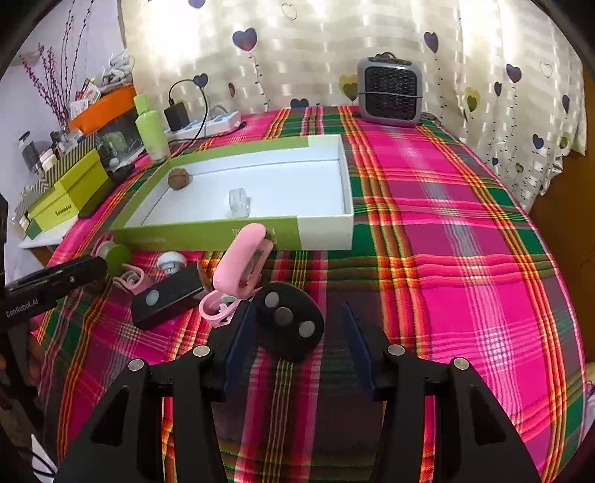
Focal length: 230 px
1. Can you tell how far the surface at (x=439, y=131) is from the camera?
33.6 cm.
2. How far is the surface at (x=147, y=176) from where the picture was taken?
34.6 cm.
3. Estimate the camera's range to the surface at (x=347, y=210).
16.9 cm.
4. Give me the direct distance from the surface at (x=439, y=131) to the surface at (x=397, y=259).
35.7 cm.
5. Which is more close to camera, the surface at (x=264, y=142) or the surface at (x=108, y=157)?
The surface at (x=264, y=142).
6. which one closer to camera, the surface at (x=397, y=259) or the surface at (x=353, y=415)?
The surface at (x=353, y=415).
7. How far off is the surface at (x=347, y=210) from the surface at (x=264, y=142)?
15.4 cm.
